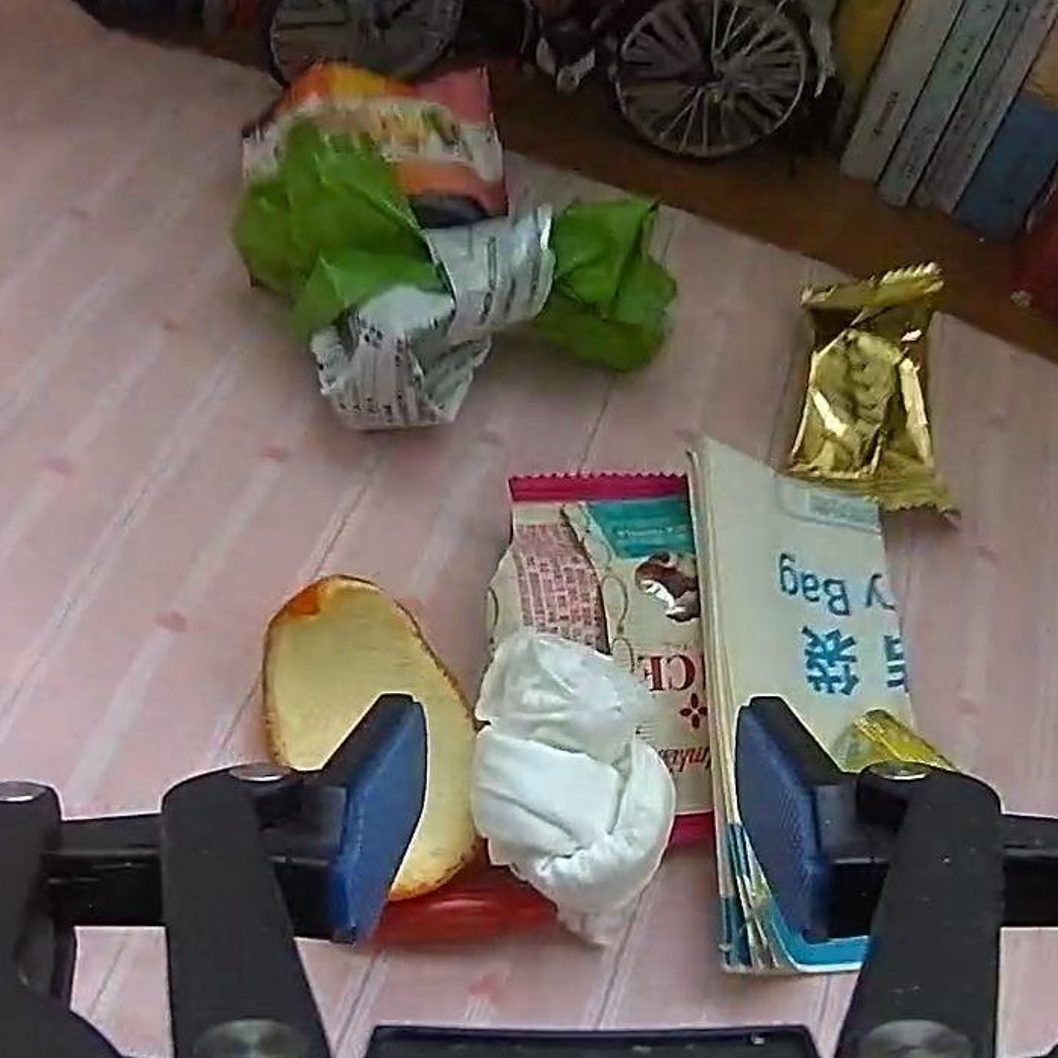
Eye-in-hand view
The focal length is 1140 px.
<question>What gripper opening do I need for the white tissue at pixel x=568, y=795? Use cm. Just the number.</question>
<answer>3.6</answer>
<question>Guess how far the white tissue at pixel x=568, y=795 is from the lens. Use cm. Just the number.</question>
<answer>18.7</answer>
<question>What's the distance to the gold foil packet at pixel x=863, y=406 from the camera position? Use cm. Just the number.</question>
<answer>28.7</answer>
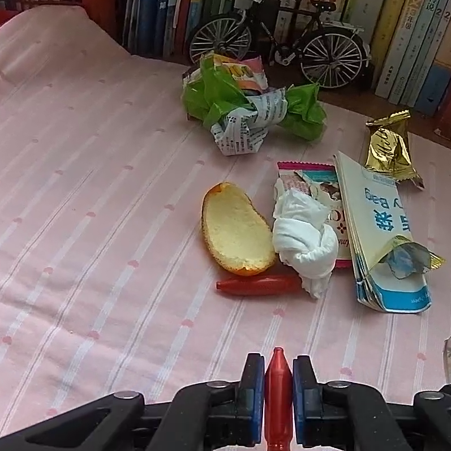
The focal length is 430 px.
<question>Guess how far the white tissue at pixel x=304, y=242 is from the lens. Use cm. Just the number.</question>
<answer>22.3</answer>
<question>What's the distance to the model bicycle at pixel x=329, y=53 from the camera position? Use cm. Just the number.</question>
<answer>37.0</answer>
